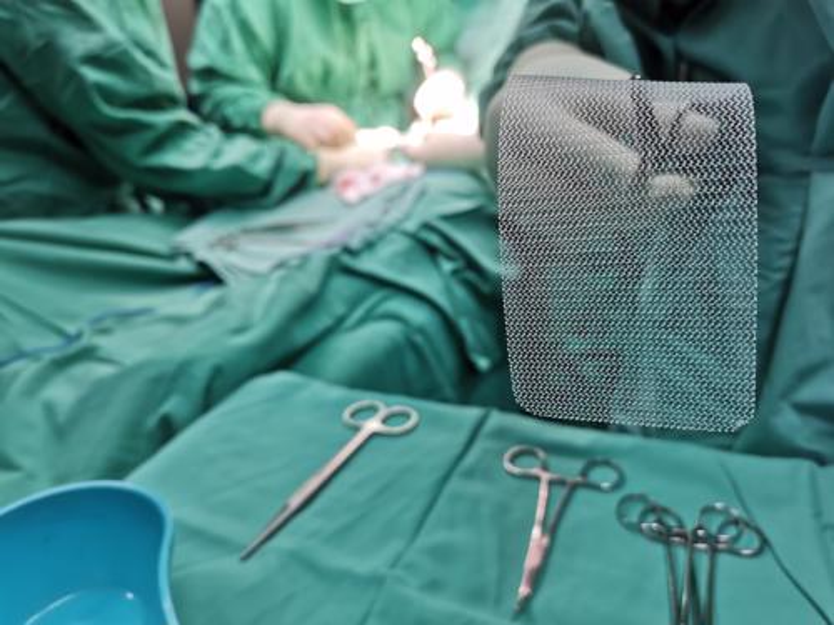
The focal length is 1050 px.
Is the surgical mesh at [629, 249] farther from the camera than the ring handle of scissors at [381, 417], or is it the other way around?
ring handle of scissors

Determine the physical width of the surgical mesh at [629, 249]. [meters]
0.117

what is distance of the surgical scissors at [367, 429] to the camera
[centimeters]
68.7

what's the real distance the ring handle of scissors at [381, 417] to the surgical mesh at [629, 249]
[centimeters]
26.8

